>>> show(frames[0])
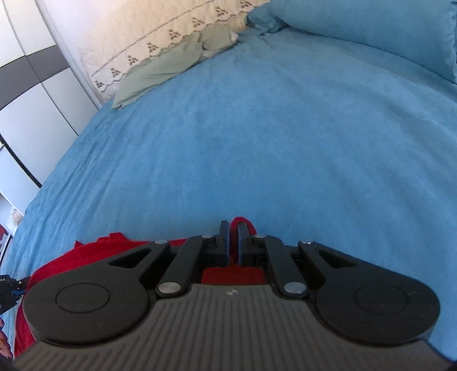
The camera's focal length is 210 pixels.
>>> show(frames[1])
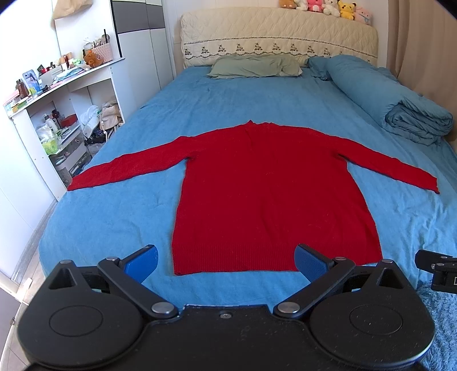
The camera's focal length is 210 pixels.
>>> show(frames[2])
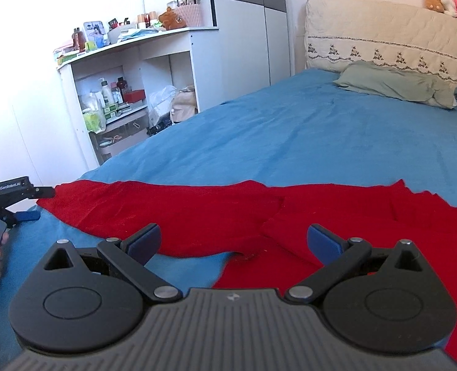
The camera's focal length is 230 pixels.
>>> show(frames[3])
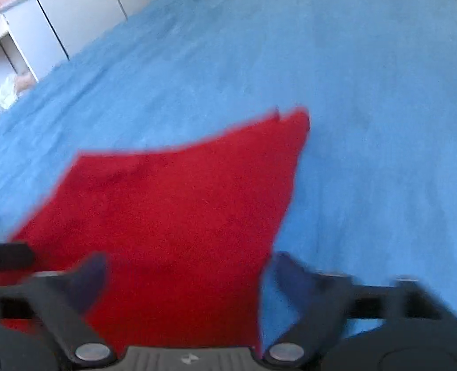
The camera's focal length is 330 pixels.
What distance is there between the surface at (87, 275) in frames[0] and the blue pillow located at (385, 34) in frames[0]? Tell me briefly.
44.0 centimetres or so.
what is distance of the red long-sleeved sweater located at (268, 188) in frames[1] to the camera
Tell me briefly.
Maybe 50.3 centimetres.
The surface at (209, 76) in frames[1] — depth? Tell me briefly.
Depth: 135.8 centimetres.
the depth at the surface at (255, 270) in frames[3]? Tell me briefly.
Roughly 19.6 centimetres from the viewpoint.
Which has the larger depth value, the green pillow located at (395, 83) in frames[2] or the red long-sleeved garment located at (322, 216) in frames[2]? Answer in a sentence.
My answer is the green pillow.
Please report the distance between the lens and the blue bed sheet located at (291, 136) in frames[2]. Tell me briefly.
Maybe 51.8 centimetres.
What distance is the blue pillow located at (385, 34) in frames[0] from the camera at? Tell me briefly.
Somewhere near 21.8 centimetres.
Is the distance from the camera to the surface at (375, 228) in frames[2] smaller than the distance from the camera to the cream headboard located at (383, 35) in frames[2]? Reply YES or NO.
YES
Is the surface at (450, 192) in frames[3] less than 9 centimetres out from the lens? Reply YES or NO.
NO
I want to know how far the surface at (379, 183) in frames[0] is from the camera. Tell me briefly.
Depth: 14.0 centimetres.
